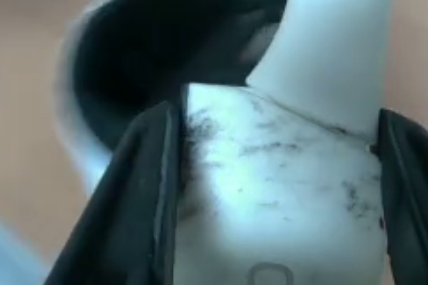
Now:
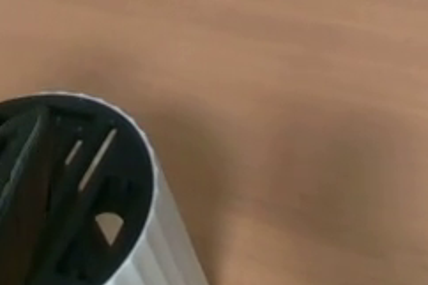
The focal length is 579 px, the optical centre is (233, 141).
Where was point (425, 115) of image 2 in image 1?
out of view
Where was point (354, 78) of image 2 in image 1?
out of view
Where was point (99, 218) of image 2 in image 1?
hidden
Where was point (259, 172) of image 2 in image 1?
[394, 103]
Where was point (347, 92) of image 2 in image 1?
out of view
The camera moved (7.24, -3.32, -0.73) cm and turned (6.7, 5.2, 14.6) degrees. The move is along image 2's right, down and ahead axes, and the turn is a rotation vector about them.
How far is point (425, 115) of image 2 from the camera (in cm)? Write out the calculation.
In image 1: out of view, so can't triangulate
Depth ≈ 59.7 cm
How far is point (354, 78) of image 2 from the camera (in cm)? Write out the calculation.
In image 1: out of view, so can't triangulate
Depth ≈ 63.8 cm
